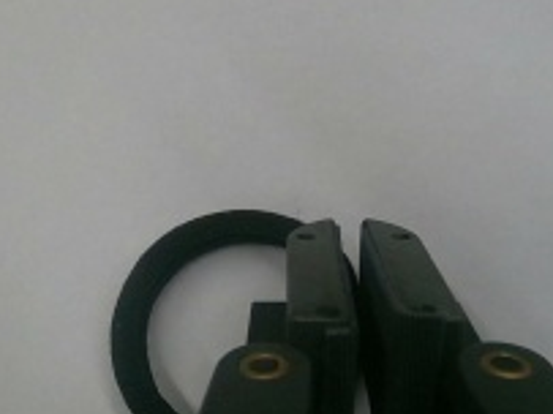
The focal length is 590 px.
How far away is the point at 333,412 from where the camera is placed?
6.9 cm

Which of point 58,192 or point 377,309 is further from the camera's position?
point 58,192

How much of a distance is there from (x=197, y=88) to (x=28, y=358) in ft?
0.223

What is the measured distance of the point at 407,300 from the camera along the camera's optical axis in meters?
0.071

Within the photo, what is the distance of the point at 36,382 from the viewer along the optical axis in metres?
0.111

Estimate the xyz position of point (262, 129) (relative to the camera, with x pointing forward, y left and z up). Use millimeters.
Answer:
(133, 3, 17)

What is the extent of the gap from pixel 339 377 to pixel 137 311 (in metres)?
0.056

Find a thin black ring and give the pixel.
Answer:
(143,300)

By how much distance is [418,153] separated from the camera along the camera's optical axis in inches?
5.09

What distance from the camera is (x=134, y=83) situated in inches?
5.45

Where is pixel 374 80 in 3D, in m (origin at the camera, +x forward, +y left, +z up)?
(0.137, -0.023, 0.029)

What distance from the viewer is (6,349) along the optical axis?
0.114 m

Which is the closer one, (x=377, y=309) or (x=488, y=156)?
(x=377, y=309)

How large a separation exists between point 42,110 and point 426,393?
0.107m

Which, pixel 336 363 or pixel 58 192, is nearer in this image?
pixel 336 363

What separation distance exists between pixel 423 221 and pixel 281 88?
1.75 inches

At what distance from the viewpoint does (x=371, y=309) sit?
8.0 centimetres

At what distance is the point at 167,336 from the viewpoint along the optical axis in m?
0.111
